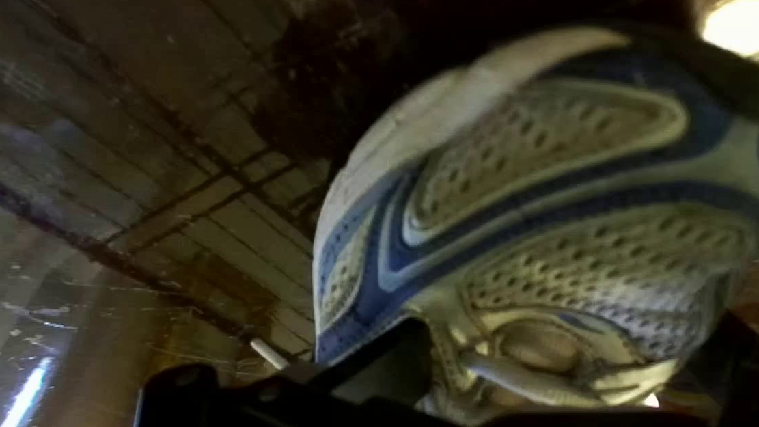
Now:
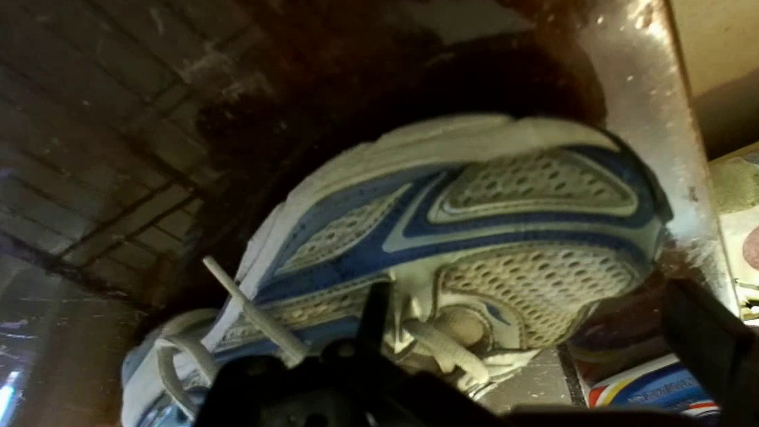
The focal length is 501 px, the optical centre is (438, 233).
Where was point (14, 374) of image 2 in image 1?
[46, 366]
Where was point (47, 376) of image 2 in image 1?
[82, 372]
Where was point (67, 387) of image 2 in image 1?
[102, 386]
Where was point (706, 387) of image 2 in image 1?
on the gripper
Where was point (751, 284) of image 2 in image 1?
out of view
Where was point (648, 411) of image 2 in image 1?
on the gripper
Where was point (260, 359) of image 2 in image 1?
on the gripper
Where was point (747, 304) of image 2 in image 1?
out of view
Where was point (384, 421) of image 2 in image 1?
on the gripper
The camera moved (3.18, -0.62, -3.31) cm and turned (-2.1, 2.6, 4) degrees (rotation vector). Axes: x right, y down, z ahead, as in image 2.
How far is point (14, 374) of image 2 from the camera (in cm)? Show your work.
Same point in image 1: (46, 366)
Lens distortion: small
Without the rotation = (46, 366) rotated by (2.1, -2.6, -4) degrees = (22, 380)
Shift in x = 22 − 14 = 8 px, too small to triangulate
Depth ≈ 26.2 cm
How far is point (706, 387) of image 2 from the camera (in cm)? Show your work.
Same point in image 1: it moves with the camera, so can't triangulate
Depth ≈ 13.7 cm
